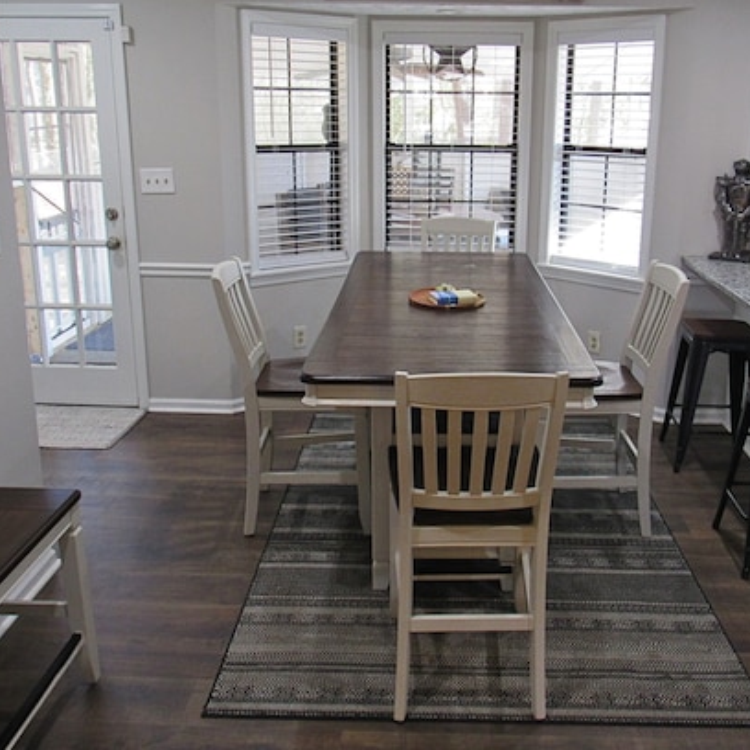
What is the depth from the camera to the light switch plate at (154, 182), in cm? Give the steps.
Opposite edges: (139, 181), (174, 181)
Actual span across the line of sight ≈ 17.9 cm
Span in the image = 174 − 139 = 35 px
Focal length ≈ 820 px
Depth = focal length × actual span / span in the image = 820 × 17.9 / 35 = 419.4 cm
